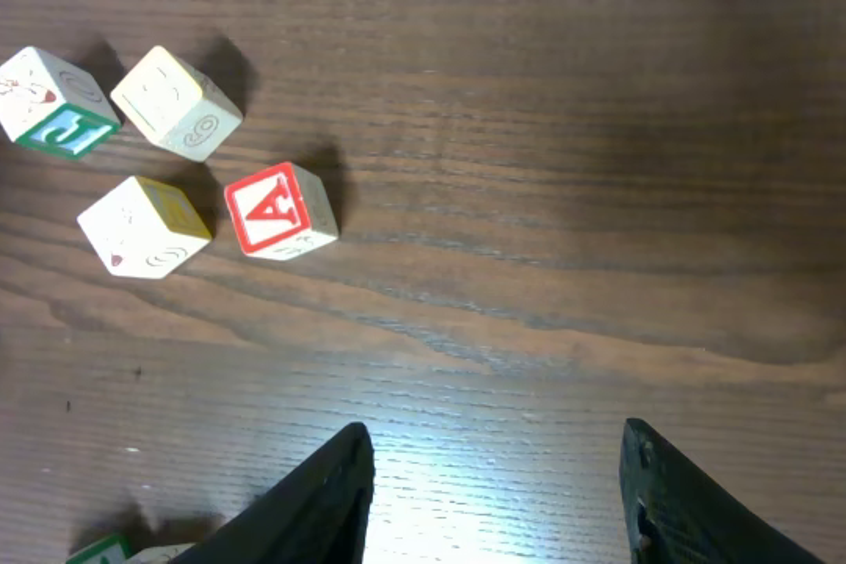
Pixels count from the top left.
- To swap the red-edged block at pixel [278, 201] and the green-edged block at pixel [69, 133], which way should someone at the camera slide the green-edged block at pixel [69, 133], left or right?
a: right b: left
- a
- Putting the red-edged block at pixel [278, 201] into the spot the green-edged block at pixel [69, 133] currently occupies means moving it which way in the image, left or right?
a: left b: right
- a
